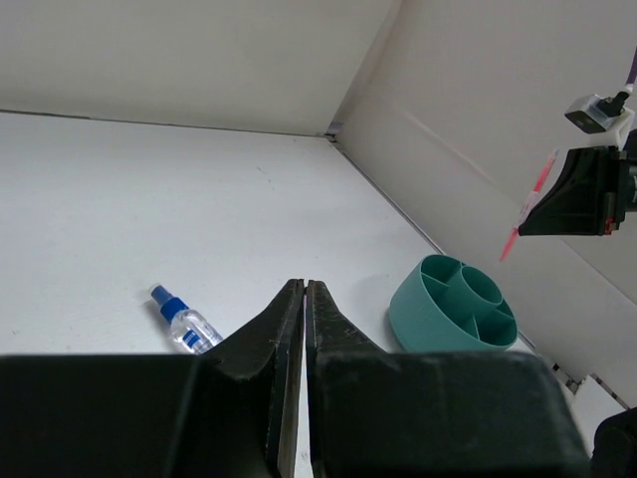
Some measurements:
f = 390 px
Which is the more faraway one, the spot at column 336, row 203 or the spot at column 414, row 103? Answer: spot at column 414, row 103
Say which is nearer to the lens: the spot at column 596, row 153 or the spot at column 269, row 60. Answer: spot at column 596, row 153
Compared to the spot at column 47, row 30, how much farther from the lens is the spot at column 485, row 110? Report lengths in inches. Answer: 10.1
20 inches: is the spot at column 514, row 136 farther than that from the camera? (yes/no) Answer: Yes.
